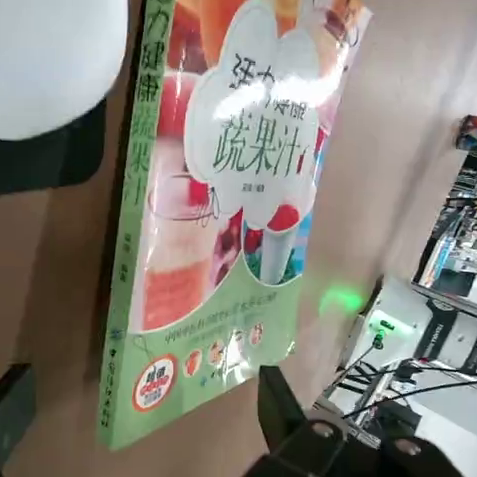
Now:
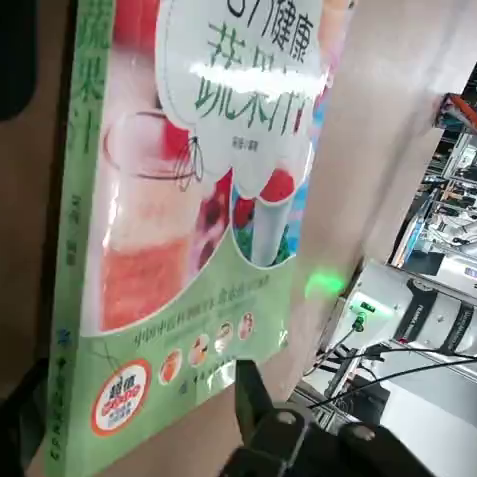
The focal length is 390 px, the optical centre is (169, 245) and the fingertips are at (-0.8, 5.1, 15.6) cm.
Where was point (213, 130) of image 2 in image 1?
[227, 180]
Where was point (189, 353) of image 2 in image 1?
[208, 353]
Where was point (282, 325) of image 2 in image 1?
[288, 335]
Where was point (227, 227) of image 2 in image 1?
[239, 253]
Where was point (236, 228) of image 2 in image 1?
[247, 253]
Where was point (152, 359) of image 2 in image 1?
[178, 355]
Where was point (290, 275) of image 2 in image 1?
[296, 292]
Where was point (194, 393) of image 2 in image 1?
[212, 386]
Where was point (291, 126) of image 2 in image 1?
[294, 169]
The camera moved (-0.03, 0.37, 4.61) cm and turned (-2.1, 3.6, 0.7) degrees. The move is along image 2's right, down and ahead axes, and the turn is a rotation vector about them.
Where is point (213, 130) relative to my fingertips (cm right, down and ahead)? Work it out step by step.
In image 1: (227, 180)
Lens distortion: small
Without the rotation = (227, 180) rotated by (2.1, -3.6, -0.7) degrees = (202, 165)
Parallax in y = 165 - 130 = 35 px
Pixels from centre = 165 - 245 = -80 px
Depth = (focal length * move down - pixels from centre * move ahead) / parallax = (390 * 0.37 - (-80) * 4.61) / 35 = (144.3 - (-368.8)) / 35 = 513.1 / 35 = 14.7 cm
Right of the camera = (x - centre x) * depth / focal length = (213 - 169) * 14.7 / 390 = 1.7 cm
Down from the camera = (y - centre y) * depth / focal length = (130 - 245) * 14.7 / 390 = -4.3 cm
Offset = (right, down, depth) - fingertips = (1.7, -4.3, 14.7) - (-0.8, 5.1, 15.6) = (2.5, -9.4, -0.9) cm
Between the fingers? no
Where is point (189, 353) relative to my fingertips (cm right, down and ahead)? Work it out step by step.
In image 1: (208, 353)
Lens distortion: small
Without the rotation = (208, 353) rotated by (2.1, -3.6, -0.7) degrees = (184, 337)
Parallax in y = 337 - 353 = -16 px
Pixels from centre = 337 - 245 = 92 px
Depth = (focal length * move down - pixels from centre * move ahead) / parallax = (390 * 0.37 - 92 * 4.61) / (-16) = (144.3 - 424.12) / (-16) = -279.82 / (-16) = 17.5 cm
Right of the camera = (x - centre x) * depth / focal length = (189 - 169) * 17.5 / 390 = 0.9 cm
Down from the camera = (y - centre y) * depth / focal length = (353 - 245) * 17.5 / 390 = 4.8 cm
Offset = (right, down, depth) - fingertips = (0.9, 4.8, 17.5) - (-0.8, 5.1, 15.6) = (1.7, -0.3, 1.9) cm
Between the fingers? no
